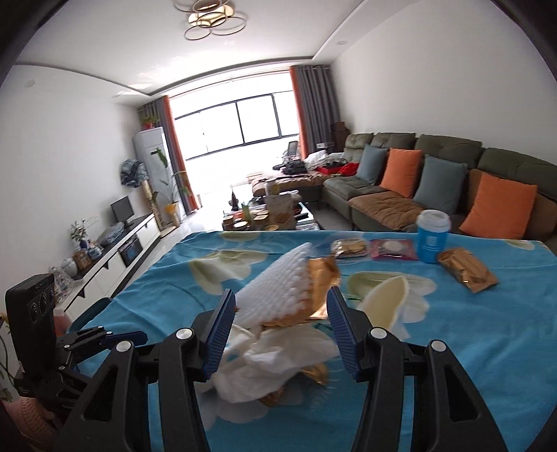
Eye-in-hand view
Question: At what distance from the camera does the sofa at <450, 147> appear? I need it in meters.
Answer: 1.10 m.

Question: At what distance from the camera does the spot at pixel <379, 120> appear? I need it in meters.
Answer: 2.20 m.

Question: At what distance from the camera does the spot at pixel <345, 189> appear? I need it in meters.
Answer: 1.85 m.

